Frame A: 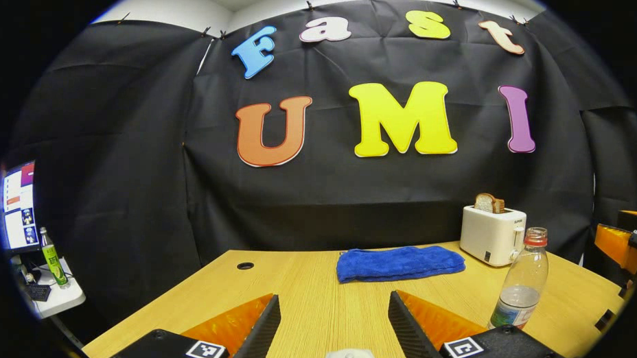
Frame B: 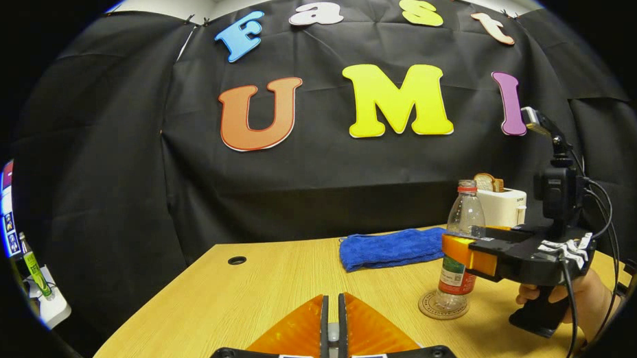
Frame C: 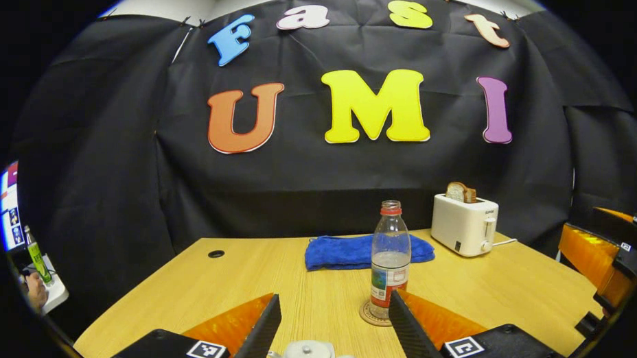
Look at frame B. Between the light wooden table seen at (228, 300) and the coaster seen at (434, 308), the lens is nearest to the coaster.
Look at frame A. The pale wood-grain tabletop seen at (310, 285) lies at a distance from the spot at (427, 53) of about 37.8 in.
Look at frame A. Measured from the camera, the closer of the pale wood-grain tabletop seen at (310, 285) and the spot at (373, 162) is the pale wood-grain tabletop seen at (310, 285).
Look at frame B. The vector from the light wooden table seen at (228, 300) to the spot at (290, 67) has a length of 31.7 in.
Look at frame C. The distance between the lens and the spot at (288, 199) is 27.6 in.
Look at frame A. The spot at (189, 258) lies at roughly 28.5 in from the camera.
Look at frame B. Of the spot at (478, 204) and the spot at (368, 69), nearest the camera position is the spot at (478, 204).
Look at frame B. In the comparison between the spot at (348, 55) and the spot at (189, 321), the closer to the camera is the spot at (189, 321).
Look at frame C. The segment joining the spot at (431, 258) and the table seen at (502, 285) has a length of 8.2 in.
